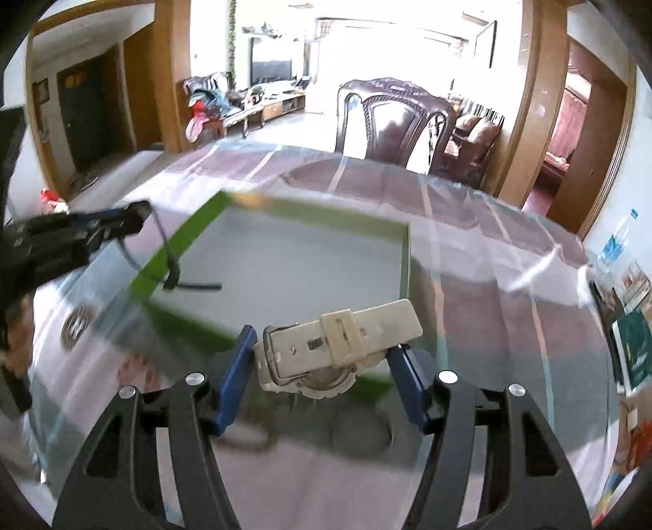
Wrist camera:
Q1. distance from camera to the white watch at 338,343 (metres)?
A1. 0.102 metres.

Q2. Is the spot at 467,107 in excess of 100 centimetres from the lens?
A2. Yes.

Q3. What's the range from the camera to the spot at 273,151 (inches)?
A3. 24.6 inches.

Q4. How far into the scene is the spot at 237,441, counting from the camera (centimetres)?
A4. 17.8 centimetres.

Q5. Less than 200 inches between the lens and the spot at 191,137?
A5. Yes.

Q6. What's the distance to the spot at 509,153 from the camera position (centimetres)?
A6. 145.0 centimetres.

